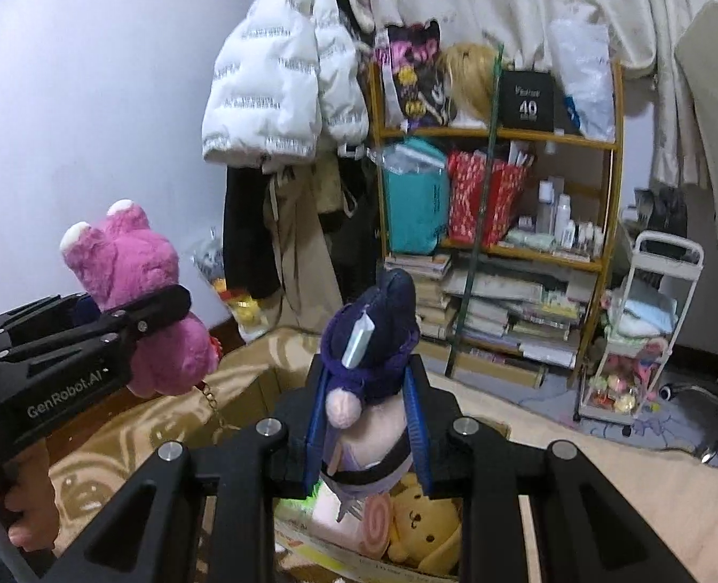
How far back is the spot at (580, 156) relative to the spot at (262, 437), as seen by the camera in mm?

733 millimeters

So how far is the wooden shelf @ (602, 257) from the yellow plush @ (421, 529) in mm?

820 millimeters

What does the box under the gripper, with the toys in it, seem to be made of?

The box seems to be made of cardboard.

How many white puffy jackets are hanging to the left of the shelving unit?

There is one white puffy jacket.

Of the two, the wooden shelf @ (602, 257) and the purple plush doll @ (368, 358), which is closest to the camera?

the purple plush doll

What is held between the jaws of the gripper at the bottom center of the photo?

a plush doll with a dark purple hat

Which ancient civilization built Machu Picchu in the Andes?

The Inca civilization built Machu Picchu.

